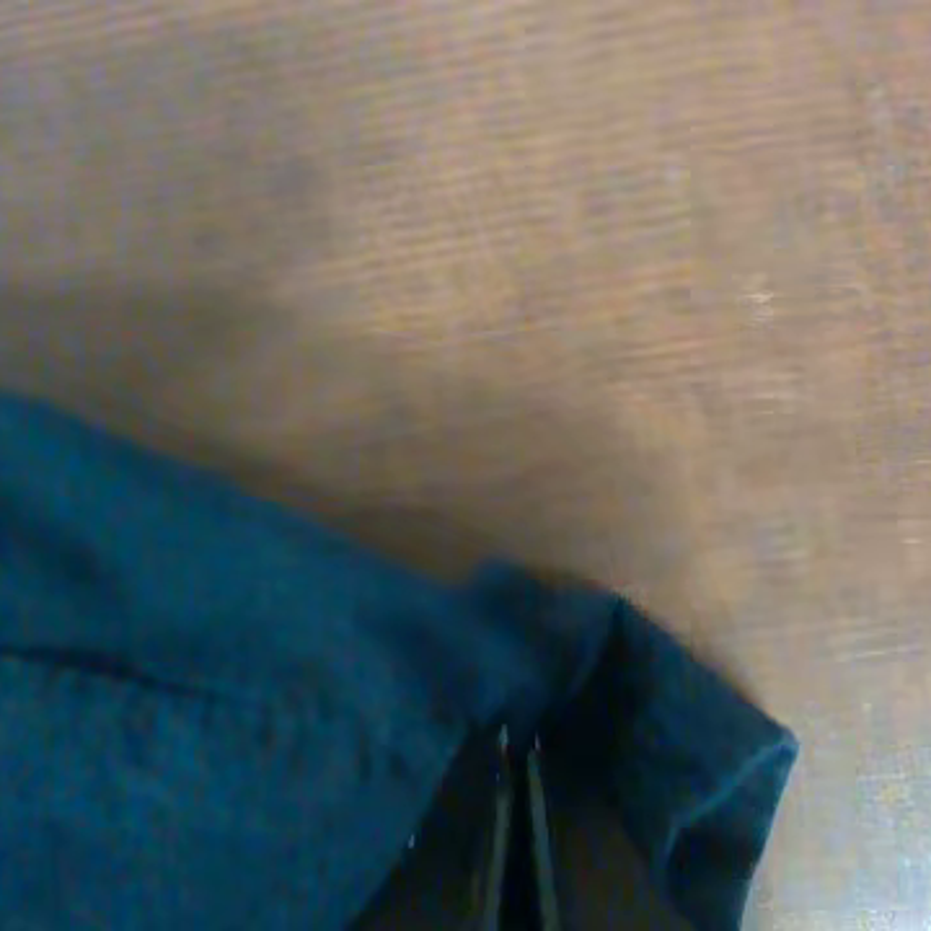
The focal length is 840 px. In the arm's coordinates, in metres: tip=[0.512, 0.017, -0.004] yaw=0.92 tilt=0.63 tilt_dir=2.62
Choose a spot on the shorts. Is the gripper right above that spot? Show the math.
Shorts: pixel (89, 676)
Going straight down, the gripper lands at: (522, 760)
Gap right in the picture ~ -0.059 m
Gap up in the picture ~ 0.009 m
Picture right, in the arm's axes = (cos(yaw), sin(yaw)) = (cos(0.92), sin(0.92)) = (0.606, 0.796)
Picture up, in the arm's axes = (-sin(yaw), cos(yaw)) = (-0.796, 0.606)
Move = gap right * picture right + gap up * picture up = -0.059 * (0.606, 0.796) + 0.009 * (-0.796, 0.606) = (-0.043, -0.042) m
New position = tip + move = (0.512, 0.017) + (-0.043, -0.042) = (0.469, -0.025) m
Distance to move = sqrt((-0.043)**2 + (-0.042)**2) = 0.060 m
Lined up (within 0.02 m)? 0.060 >= 0.02, so no
